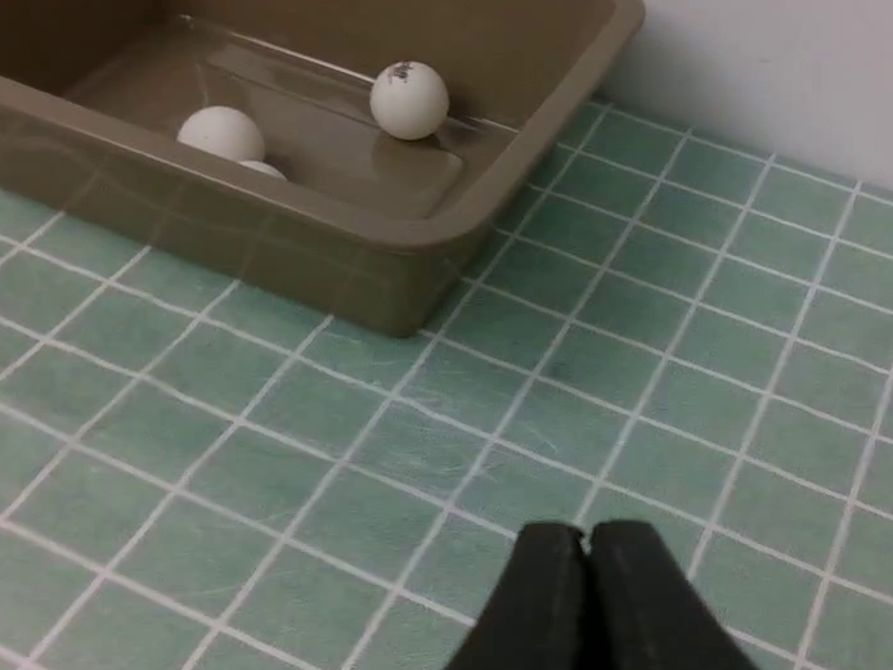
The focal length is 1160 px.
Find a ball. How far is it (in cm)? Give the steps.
Location: (405, 95)
Endpoints: (369, 100), (448, 100)
Size in the image = 448 - 369 = 79 px
True size ≈ 4.1 cm
Distance = focal length * true size / size in the image = 1160 * 4.1 / 79 = 60.2 cm
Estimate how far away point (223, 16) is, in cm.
66.9
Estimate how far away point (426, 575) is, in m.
0.440
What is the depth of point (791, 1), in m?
0.585
